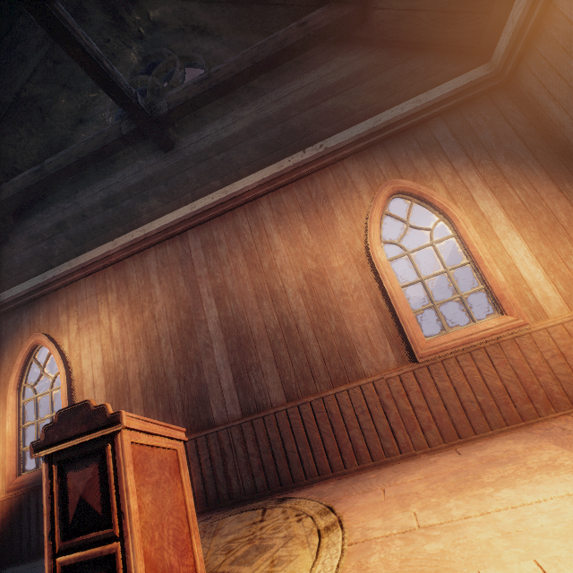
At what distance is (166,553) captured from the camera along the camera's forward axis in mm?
1708

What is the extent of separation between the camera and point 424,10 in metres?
3.81

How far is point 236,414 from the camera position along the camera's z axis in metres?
3.63

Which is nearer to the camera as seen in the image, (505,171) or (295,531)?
(295,531)

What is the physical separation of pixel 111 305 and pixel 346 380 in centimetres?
380

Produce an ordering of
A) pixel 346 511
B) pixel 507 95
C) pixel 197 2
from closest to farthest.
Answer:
pixel 346 511 < pixel 507 95 < pixel 197 2

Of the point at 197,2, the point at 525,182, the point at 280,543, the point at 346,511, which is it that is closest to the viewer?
the point at 280,543

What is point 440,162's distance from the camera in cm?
374

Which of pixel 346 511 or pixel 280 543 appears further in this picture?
pixel 346 511

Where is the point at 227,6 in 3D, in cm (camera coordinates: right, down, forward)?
(-102, -487, 498)

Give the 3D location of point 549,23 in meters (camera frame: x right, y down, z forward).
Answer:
(2.75, -2.75, 3.00)

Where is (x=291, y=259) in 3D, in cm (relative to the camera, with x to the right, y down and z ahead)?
(7, -38, 396)

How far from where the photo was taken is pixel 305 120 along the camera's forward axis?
4520 millimetres

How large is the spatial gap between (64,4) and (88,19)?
0.40 metres

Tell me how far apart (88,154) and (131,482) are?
524cm

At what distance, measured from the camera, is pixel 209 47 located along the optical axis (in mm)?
5547

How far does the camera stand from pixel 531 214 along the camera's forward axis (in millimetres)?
3309

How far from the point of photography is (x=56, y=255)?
5242 millimetres

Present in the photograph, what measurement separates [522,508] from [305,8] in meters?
6.35

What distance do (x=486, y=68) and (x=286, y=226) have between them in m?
3.35

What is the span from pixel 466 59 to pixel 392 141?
160 centimetres

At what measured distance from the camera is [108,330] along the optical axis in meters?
4.47
